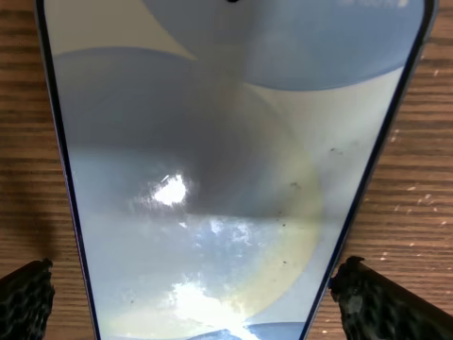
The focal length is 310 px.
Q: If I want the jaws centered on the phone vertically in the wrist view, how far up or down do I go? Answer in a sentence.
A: To line the gripper up with the phone in its own frame, it must move 5.6 cm up.
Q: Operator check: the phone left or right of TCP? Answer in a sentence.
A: With respect to the fingers, the phone is located on the right.
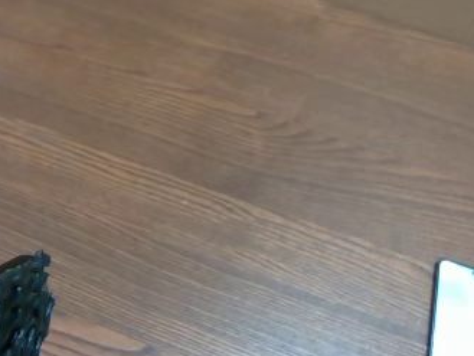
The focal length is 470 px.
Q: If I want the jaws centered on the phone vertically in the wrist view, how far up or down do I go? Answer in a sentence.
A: To line the gripper up with the phone in its own frame, it must move 31.7 cm down.
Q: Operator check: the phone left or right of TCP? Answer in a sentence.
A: With respect to the fingers, the phone is located on the right.
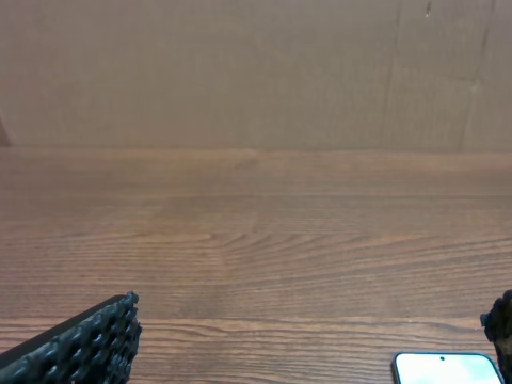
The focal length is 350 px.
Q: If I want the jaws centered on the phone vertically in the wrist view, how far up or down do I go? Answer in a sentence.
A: To line the gripper up with the phone in its own frame, it must move 15.7 cm down.
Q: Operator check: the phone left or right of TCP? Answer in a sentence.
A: With respect to the fingers, the phone is located on the right.
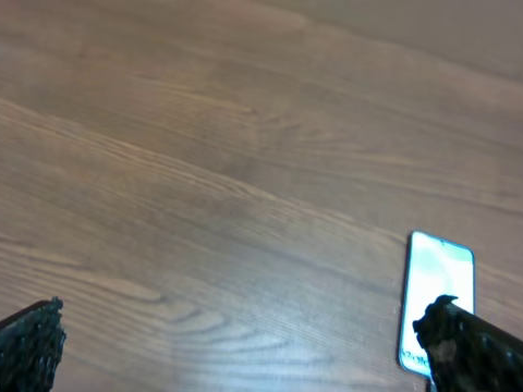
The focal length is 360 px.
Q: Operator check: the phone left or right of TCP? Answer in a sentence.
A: With respect to the fingers, the phone is located on the right.
